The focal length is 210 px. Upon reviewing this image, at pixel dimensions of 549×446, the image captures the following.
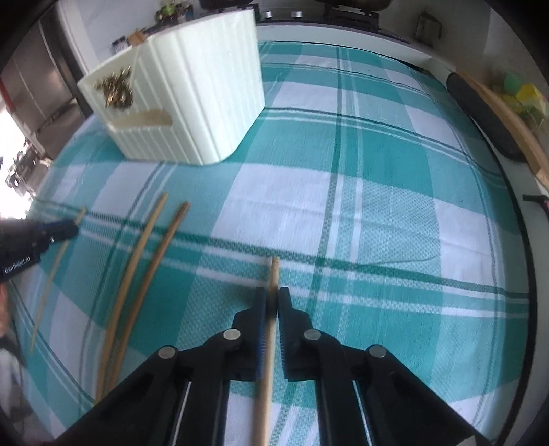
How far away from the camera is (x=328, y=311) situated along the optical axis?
0.400 feet

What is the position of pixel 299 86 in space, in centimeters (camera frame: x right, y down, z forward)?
(4.0, -20.9, 23.8)

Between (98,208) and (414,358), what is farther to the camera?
(98,208)

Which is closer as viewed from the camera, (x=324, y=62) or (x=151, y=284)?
(x=151, y=284)

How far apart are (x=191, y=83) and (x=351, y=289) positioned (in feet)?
0.569

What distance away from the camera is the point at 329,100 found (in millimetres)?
219

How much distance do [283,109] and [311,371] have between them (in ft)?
0.804

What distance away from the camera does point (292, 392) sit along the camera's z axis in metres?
0.102

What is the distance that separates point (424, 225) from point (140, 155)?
0.287 m

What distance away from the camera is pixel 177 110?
0.123 meters

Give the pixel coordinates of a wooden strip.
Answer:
[508, 117]

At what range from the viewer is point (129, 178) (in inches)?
7.48

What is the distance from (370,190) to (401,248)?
0.174 ft

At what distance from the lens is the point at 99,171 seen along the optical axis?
0.207 m

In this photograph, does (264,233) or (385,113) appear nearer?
(264,233)

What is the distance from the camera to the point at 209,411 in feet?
0.129

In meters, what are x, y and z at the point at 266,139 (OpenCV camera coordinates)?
(-0.004, -0.095, 0.190)

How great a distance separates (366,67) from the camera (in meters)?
0.279

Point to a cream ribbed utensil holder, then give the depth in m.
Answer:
[192, 103], 0.120 m
